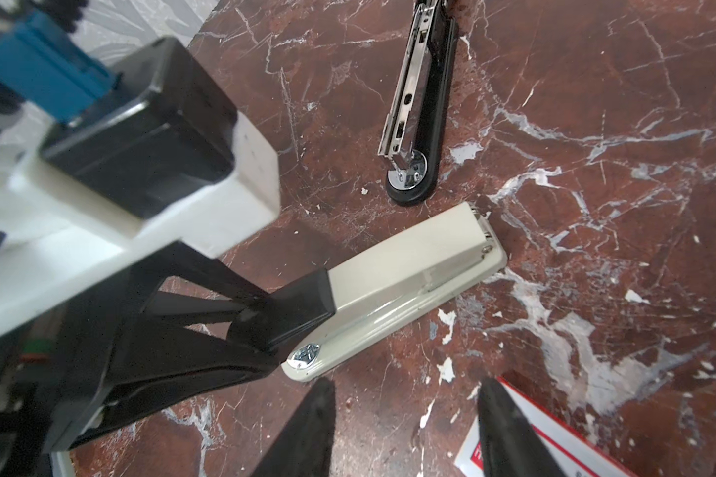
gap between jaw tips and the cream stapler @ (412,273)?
About 7.0 cm.
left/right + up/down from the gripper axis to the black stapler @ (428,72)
Right 2.2 cm; up 5.7 cm.
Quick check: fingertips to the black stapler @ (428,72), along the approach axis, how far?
About 19.1 cm.
